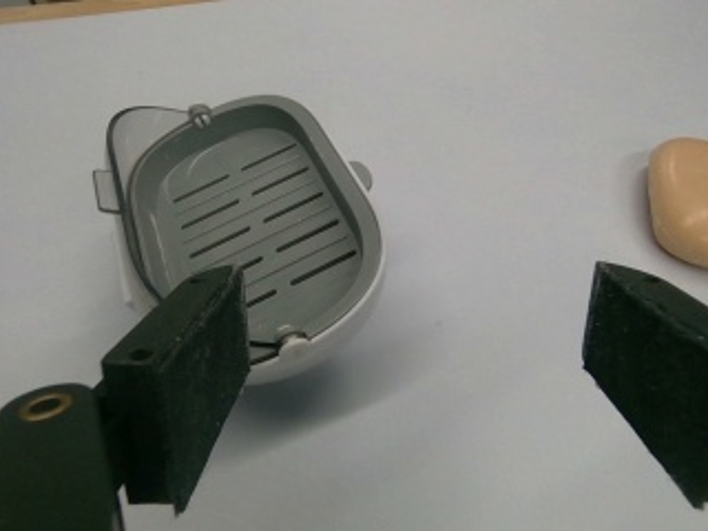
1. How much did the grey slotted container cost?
The photo can't show that.
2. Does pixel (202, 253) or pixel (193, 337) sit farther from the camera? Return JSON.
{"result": "pixel (202, 253)"}
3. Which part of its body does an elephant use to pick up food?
An elephant picks up food with its trunk.
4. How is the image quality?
A bit soft and grainy, with dim lighting.
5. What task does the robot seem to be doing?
It may be about to put the tan bar, which looks like soap, into the open slotted dish.
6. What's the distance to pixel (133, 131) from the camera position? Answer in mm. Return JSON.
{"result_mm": 192}
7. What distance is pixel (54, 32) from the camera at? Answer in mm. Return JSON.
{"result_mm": 333}
